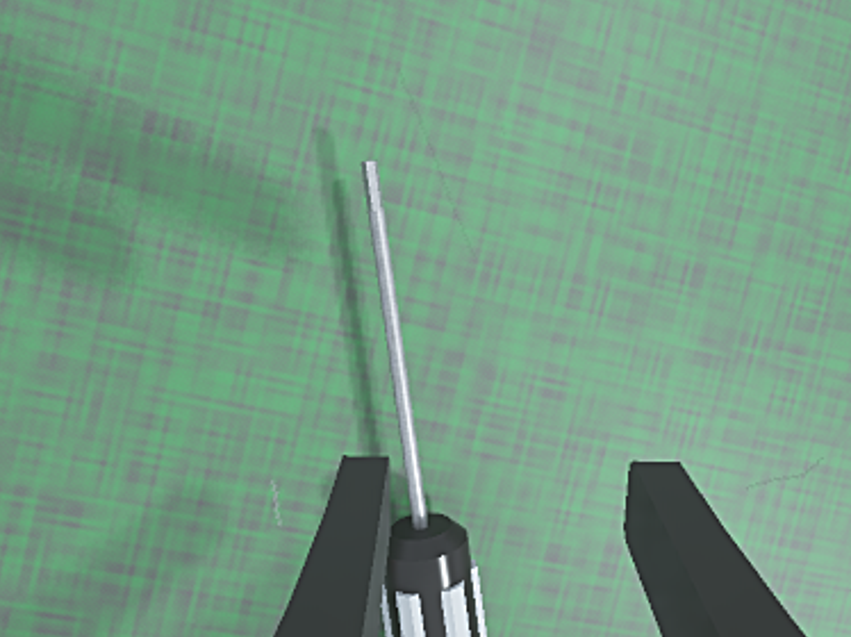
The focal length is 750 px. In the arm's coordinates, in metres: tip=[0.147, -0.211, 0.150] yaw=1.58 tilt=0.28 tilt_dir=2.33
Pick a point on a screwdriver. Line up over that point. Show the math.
Screwdriver: at (433, 604)
Where the gripper would land: (433, 402)
Error right in the picture ≈ -0.003 m
Error up in the picture ≈ -0.036 m
Picture right, in the arm's axes = (cos(yaw), sin(yaw)) = (cos(1.58), sin(1.58)) = (-0.009, 1.000)
Picture up, in the arm's axes = (-sin(yaw), cos(yaw)) = (-1.000, -0.009)
Move = error right × picture right + error up × picture up = -0.003 × (-0.009, 1.000) + (-0.036) × (-1.000, -0.009) = (0.036, -0.003) m
Goal = tip + move = (0.147, -0.211) + (0.036, -0.003) = (0.183, -0.214) m
Distance to move = √(0.036² + (-0.003)²) = 0.036 m
Lined up to begin with (within 0.02 m)? 0.036 ≥ 0.02, so no
